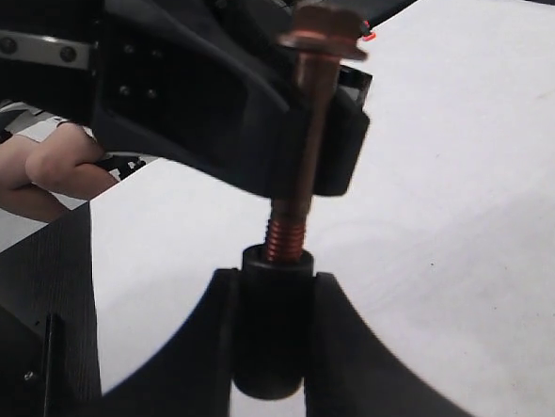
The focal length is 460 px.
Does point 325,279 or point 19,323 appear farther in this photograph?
point 19,323

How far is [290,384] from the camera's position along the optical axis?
4.38 inches

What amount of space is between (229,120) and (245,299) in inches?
1.64

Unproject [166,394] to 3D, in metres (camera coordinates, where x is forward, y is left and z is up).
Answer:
(0.068, 0.016, -0.027)

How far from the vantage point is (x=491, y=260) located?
315mm

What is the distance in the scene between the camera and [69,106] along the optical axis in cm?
14.1

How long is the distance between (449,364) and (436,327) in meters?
0.026

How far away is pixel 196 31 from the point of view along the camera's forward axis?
104 millimetres

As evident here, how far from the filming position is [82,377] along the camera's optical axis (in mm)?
401

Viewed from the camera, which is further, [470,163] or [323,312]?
[470,163]

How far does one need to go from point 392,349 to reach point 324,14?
257 mm

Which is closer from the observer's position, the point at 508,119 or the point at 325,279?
the point at 325,279

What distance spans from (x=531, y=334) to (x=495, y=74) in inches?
11.42

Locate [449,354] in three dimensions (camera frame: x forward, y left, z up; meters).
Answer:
(0.282, -0.102, -0.087)

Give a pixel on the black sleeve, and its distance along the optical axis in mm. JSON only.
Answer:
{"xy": [271, 329], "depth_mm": 107}

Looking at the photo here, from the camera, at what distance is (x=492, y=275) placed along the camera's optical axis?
306mm

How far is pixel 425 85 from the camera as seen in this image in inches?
19.72

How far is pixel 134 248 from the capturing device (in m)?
0.512
